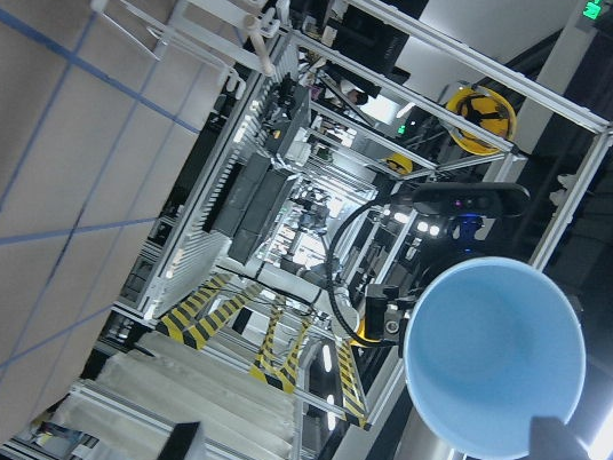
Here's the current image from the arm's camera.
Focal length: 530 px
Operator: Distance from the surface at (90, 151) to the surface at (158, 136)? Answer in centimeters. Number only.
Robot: 27.4
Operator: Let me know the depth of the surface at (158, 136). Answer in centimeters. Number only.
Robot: 105.4
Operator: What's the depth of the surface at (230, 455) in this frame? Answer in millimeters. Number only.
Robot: 1448
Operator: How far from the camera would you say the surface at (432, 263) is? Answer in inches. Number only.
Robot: 16.3
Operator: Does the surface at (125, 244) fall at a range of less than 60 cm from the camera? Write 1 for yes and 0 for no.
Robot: 0
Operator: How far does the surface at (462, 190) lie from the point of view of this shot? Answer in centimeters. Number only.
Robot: 40.4
